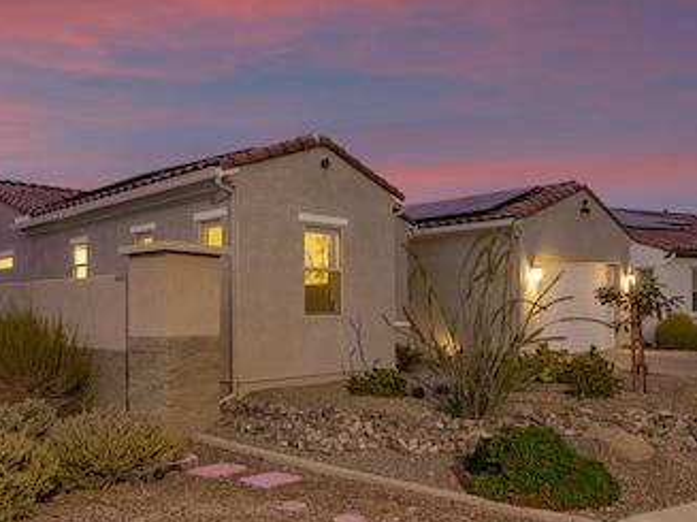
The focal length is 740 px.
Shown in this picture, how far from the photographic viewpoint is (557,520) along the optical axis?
5.99m

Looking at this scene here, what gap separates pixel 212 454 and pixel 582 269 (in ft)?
50.8

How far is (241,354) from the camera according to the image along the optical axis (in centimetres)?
1167

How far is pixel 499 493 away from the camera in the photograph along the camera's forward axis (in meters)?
6.54

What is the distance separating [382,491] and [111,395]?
16.1ft

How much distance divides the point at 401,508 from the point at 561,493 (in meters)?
1.37

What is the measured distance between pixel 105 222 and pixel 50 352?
5.43m

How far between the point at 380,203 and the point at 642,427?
673 centimetres

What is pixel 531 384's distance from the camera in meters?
13.0

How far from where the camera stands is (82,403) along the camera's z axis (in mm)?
10110

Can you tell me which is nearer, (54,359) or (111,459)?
(111,459)

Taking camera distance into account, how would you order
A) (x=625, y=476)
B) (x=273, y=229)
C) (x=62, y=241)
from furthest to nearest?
(x=62, y=241) > (x=273, y=229) > (x=625, y=476)

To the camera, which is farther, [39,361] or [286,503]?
[39,361]

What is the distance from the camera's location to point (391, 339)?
14770mm

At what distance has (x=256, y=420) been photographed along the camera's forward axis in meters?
9.66

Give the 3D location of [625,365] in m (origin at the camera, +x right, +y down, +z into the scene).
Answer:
(6.55, 2.54, 18.32)

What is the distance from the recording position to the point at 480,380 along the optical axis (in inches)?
378

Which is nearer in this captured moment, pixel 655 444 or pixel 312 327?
pixel 655 444

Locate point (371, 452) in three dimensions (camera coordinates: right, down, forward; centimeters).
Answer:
(25, 220, 834)

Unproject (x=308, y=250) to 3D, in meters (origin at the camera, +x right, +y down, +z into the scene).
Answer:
(-0.76, -0.17, 13.19)

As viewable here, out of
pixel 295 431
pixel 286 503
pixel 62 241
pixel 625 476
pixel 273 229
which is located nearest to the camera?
pixel 286 503

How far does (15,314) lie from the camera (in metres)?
11.6

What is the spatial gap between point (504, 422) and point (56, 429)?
17.6ft
